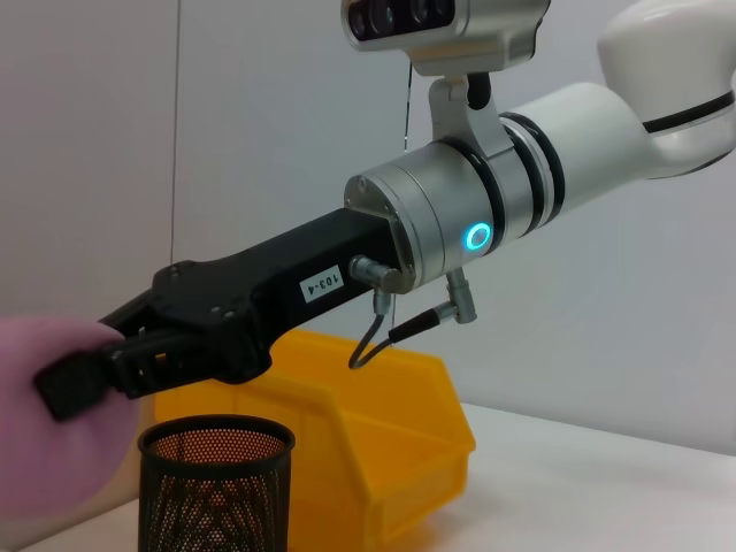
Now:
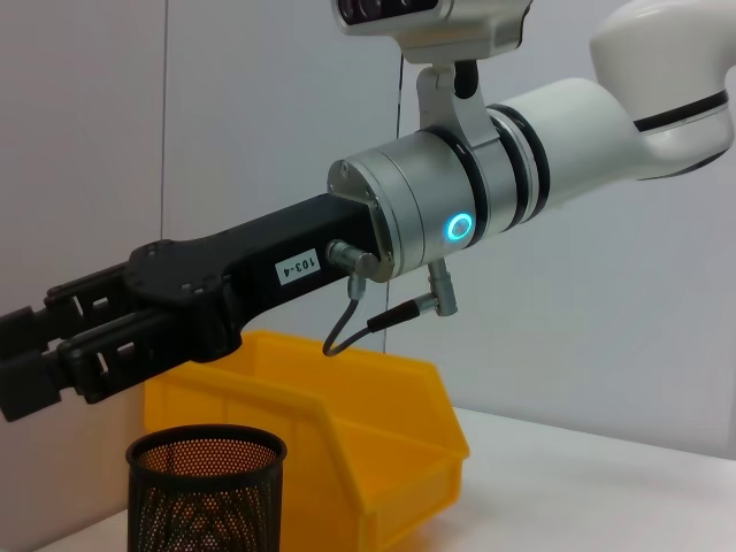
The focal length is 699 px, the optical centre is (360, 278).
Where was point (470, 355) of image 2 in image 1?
[478, 351]
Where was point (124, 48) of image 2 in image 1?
[138, 44]
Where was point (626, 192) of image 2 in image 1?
[635, 189]
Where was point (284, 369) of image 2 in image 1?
[293, 362]
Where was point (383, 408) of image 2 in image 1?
[390, 402]
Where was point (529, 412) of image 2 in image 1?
[536, 407]
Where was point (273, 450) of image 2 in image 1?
[281, 440]
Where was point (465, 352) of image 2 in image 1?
[472, 347]
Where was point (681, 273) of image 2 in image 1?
[689, 270]
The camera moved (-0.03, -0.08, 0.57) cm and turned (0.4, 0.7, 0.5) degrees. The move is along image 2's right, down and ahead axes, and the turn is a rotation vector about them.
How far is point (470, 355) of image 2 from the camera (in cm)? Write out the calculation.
Same point in image 1: (478, 351)
Lens distortion: small
With the camera's turn undone = (478, 351) rotated by (-0.4, -0.7, -0.5) degrees = (470, 355)
Disparity in x = 470 - 470 = 0 px, too small to triangulate
Depth ≈ 87.4 cm
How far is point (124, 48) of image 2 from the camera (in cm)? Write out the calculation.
Same point in image 1: (138, 44)
Lens distortion: small
With the camera's turn undone = (138, 44) rotated by (-0.4, -0.7, -0.5) degrees = (127, 50)
Disparity in x = 127 - 124 = 3 px, too small to triangulate
Depth ≈ 50.0 cm
